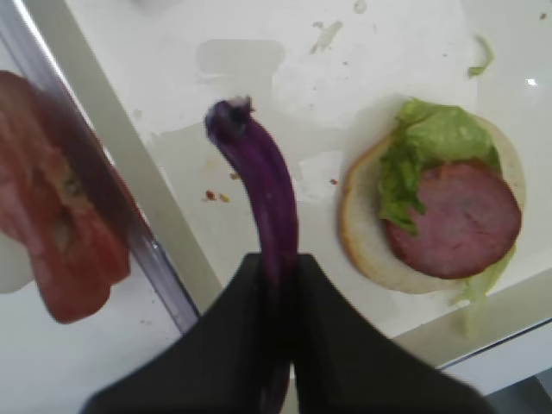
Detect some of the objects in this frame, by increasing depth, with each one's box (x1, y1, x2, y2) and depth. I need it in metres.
- red tomato slice: [72, 210, 130, 284], 0.159 m
- red tomato slice: [0, 114, 110, 323], 0.166 m
- green lettuce leaf: [379, 98, 500, 235], 0.169 m
- ham slice: [385, 162, 522, 279], 0.192 m
- white tray: [54, 0, 552, 366], 0.199 m
- green lettuce leaf: [468, 36, 494, 78], 0.201 m
- bread slice: [339, 116, 525, 294], 0.208 m
- green lettuce leaf: [455, 246, 515, 338], 0.214 m
- white tray: [0, 1, 195, 414], 0.232 m

